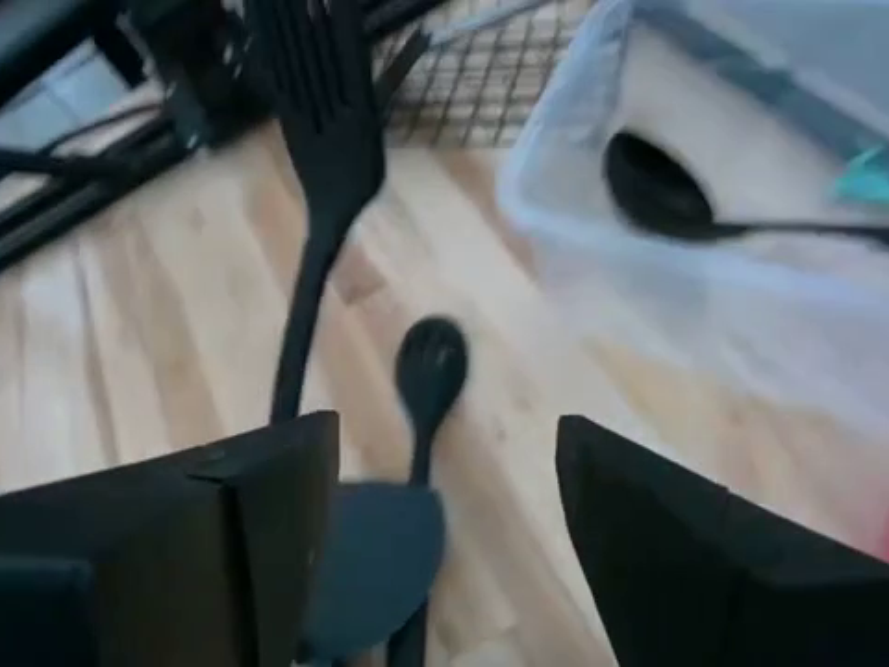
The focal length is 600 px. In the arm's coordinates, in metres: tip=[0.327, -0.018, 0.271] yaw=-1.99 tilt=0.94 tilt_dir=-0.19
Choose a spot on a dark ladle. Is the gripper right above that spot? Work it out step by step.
Dark ladle: pixel (660, 186)
Going straight down, the gripper lands at: (558, 619)
Error right in the image: about 0.110 m
Error up in the image: about 0.266 m
Image right, in the arm's axes = (cos(yaw), sin(yaw)) = (cos(-1.99), sin(-1.99)) = (-0.407, -0.913)
Image up, in the arm's axes = (-sin(yaw), cos(yaw)) = (0.913, -0.407)
Move = error right * image right + error up * image up = 0.110 * (-0.407, -0.913) + 0.266 * (0.913, -0.407) = (0.198, -0.209) m
New position = tip + move = (0.327, -0.018) + (0.198, -0.209) = (0.525, -0.227) m
Distance to move = sqrt(0.198^2 + (-0.209)^2) = 0.288 m
Lined up (within 0.02 m)? 0.288 >= 0.02, so no
